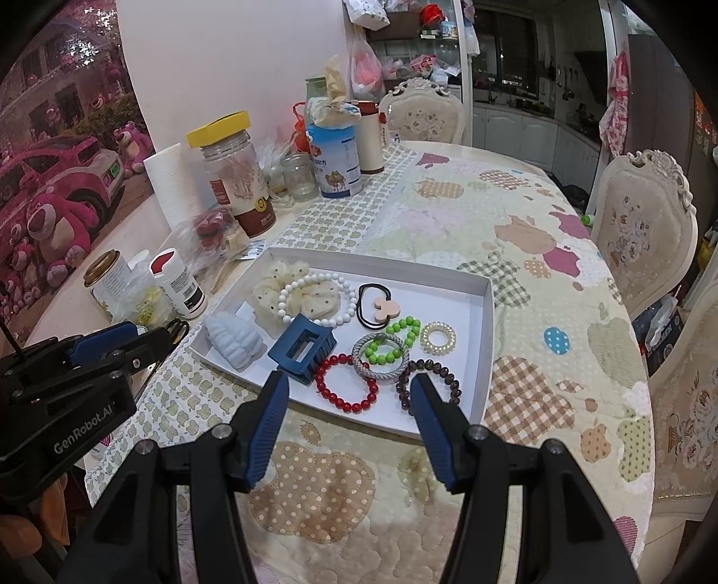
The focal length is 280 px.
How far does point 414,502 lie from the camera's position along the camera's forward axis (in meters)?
0.190

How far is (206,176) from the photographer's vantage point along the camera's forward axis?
46.7 cm

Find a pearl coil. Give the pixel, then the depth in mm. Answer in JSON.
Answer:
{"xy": [438, 338], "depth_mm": 301}

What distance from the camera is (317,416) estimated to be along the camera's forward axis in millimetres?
263

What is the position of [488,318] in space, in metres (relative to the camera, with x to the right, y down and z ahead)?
(0.162, 0.012, 0.282)

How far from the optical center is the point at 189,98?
0.392m

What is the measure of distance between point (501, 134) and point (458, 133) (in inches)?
72.95

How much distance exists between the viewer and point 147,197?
0.396 m

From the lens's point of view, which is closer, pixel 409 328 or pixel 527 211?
pixel 409 328

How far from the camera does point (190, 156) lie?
0.426 m

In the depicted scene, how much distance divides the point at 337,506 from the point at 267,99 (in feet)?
2.982

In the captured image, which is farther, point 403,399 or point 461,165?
point 461,165

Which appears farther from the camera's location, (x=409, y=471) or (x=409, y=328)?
(x=409, y=328)

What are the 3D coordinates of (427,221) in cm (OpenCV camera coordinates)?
(14.9, -15.6, 46.7)

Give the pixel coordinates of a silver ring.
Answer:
(381, 373)

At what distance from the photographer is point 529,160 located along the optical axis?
2320 mm

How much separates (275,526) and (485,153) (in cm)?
104.6

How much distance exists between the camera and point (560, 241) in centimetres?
38.9

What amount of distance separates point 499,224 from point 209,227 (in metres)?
0.525

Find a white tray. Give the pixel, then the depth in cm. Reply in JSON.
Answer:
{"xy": [487, 342], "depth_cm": 26.5}

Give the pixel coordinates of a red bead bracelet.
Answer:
[347, 383]
